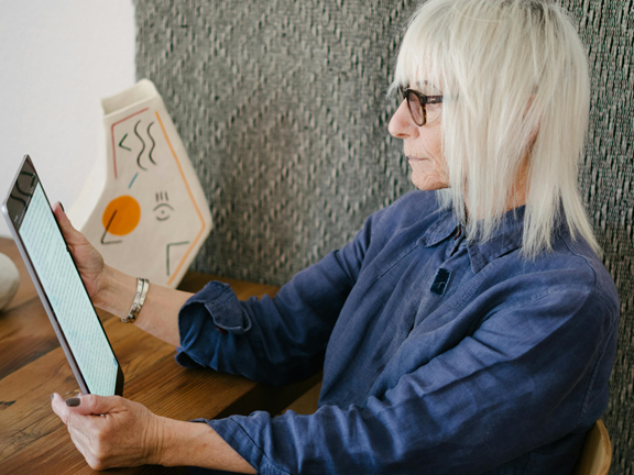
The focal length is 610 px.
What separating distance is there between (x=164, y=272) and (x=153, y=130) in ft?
0.98

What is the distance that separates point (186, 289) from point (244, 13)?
0.62 metres

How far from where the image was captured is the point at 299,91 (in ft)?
4.21

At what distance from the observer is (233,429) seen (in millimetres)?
759

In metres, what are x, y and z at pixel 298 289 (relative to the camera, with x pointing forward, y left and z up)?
(1.09, 0.03, -0.09)

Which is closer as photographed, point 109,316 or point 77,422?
point 77,422

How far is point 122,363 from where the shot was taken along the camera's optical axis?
105 centimetres

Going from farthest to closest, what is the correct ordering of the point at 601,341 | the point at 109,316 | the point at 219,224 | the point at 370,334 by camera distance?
1. the point at 219,224
2. the point at 109,316
3. the point at 370,334
4. the point at 601,341

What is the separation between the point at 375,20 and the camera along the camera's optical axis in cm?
117

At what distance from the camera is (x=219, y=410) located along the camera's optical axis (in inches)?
36.8

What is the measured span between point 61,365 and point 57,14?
3.17 ft

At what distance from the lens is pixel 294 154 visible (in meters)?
1.33

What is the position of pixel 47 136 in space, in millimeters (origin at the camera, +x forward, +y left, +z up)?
(1686, 745, 279)

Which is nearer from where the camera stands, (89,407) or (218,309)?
(89,407)

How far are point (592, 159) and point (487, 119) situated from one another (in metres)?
0.38

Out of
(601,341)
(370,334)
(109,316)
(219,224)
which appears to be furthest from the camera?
(219,224)

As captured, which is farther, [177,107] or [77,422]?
[177,107]

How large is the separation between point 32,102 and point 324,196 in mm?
921

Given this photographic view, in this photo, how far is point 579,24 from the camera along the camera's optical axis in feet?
3.36

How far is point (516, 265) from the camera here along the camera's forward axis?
0.80m

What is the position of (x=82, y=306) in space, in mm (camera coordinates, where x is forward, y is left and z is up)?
(819, 316, -92)

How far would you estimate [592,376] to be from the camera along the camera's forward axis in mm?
736

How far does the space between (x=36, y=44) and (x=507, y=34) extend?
131 centimetres
